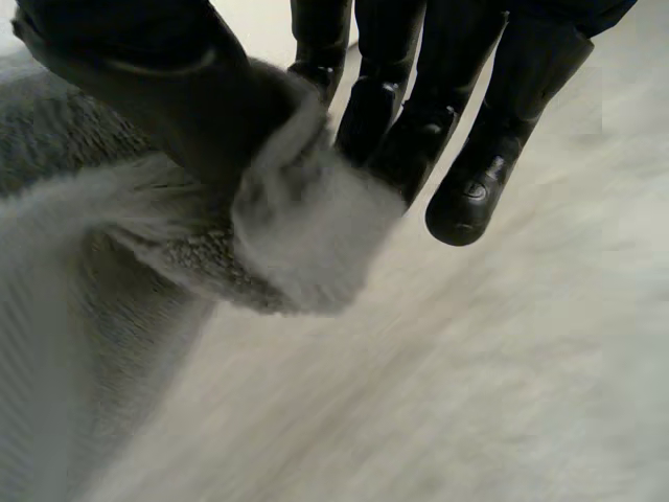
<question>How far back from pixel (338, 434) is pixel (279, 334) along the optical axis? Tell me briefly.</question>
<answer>Estimated 8.3 cm.</answer>
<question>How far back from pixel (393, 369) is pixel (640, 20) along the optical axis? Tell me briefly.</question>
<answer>Estimated 24.2 cm.</answer>
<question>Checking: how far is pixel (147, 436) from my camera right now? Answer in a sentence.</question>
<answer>It's about 54.8 cm away.</answer>
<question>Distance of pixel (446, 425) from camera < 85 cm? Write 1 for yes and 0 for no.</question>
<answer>1</answer>
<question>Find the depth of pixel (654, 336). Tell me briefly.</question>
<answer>About 50.4 cm.</answer>
